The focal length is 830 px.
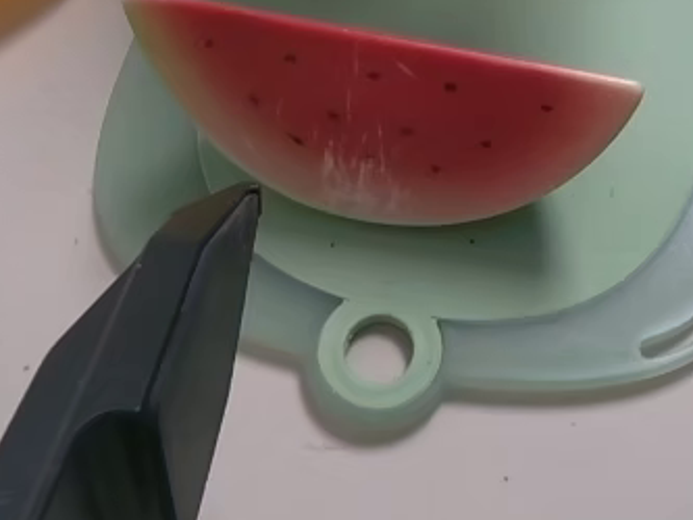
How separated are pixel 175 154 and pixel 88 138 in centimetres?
3.4

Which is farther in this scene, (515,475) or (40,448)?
(515,475)

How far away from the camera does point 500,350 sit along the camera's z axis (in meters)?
0.215

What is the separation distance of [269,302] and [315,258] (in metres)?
0.017

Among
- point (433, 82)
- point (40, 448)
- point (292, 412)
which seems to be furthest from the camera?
point (292, 412)

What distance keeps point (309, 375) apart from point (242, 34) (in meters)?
0.090

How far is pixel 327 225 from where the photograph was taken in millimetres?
234

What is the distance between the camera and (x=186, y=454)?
94 millimetres

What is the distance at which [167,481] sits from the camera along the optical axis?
0.088 meters

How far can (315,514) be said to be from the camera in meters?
0.211

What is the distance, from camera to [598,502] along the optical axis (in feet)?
0.660

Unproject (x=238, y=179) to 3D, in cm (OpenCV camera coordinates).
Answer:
(-3.1, -2.4, 24.4)

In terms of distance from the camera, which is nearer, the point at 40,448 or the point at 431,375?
the point at 40,448

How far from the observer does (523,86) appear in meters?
0.183

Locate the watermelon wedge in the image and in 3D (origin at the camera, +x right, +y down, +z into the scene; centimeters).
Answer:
(381,117), at (0.9, -3.5, 19.9)

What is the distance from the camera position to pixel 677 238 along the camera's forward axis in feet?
0.725

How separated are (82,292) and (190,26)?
90mm

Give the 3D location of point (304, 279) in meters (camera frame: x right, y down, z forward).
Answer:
(-0.011, 0.005, 0.228)
